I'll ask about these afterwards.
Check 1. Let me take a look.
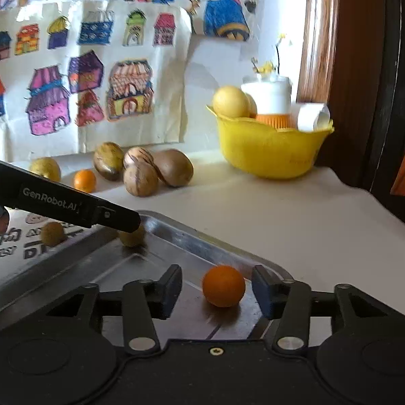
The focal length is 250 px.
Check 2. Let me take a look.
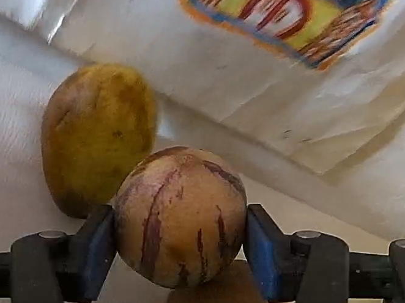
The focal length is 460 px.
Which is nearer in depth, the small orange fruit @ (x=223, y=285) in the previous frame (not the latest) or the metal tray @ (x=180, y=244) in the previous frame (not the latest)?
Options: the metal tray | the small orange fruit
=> the small orange fruit
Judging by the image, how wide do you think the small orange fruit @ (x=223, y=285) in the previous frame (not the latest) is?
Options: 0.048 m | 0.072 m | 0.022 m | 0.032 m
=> 0.032 m
